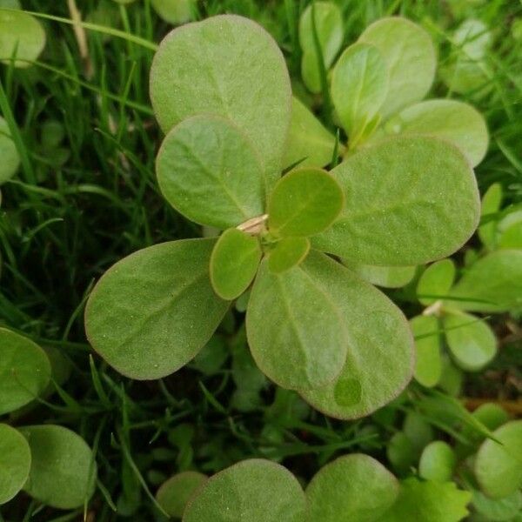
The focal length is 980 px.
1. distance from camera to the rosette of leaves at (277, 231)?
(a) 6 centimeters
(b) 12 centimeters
(b)
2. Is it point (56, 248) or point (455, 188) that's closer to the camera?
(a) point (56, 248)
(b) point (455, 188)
(b)
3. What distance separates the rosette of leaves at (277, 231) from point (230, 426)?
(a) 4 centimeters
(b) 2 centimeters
(a)
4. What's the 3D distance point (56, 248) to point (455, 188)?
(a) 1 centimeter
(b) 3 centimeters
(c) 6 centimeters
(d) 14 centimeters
(c)
